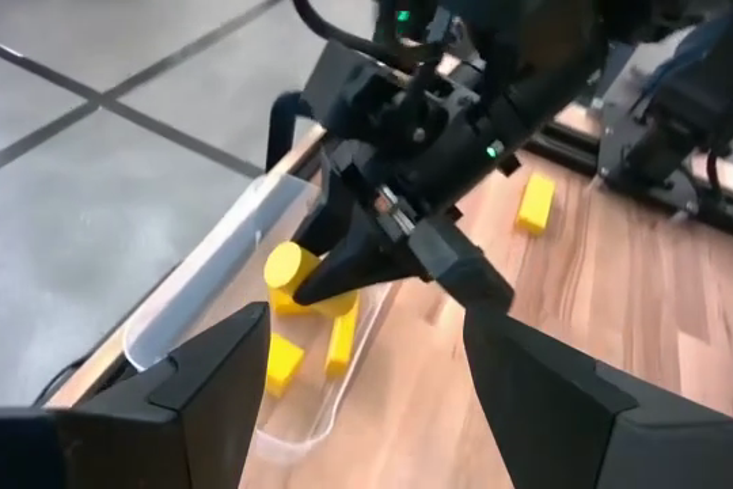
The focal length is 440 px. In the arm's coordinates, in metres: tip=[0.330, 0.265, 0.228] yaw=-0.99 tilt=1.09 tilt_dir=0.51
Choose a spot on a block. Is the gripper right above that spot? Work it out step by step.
Block: at (289, 265)
Where the gripper would land: below the picture
Gap right in the picture ≈ -0.023 m
Gap up in the picture ≈ 0.118 m
Picture right, in the arm's axes = (cos(yaw), sin(yaw)) = (cos(-0.99), sin(-0.99)) = (0.549, -0.836)
Picture up, in the arm's axes = (-sin(yaw), cos(yaw)) = (0.836, 0.549)
Move = gap right × picture right + gap up × picture up = -0.023 × (0.549, -0.836) + 0.118 × (0.836, 0.549) = (0.086, 0.084) m
New position = tip + move = (0.330, 0.265) + (0.086, 0.084) = (0.416, 0.349) m
Distance to move = √(0.086² + 0.084²) = 0.120 m
Lined up (within 0.02 m)? 0.120 ≥ 0.02, so no
